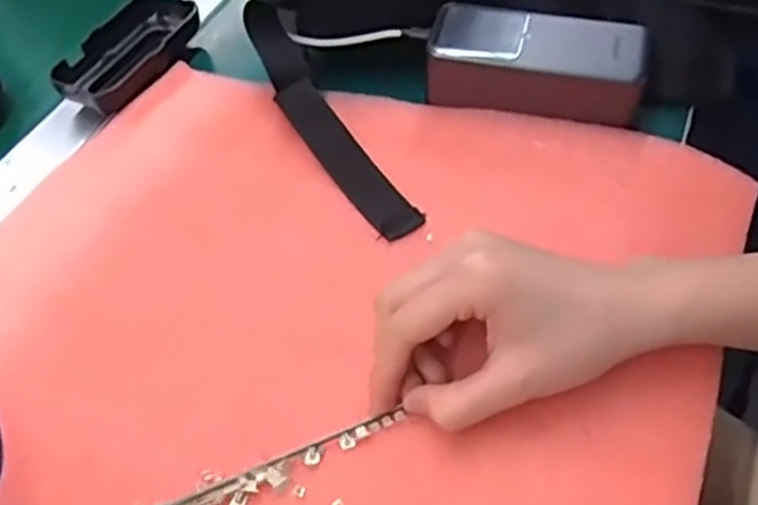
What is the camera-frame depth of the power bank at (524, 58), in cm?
45.8
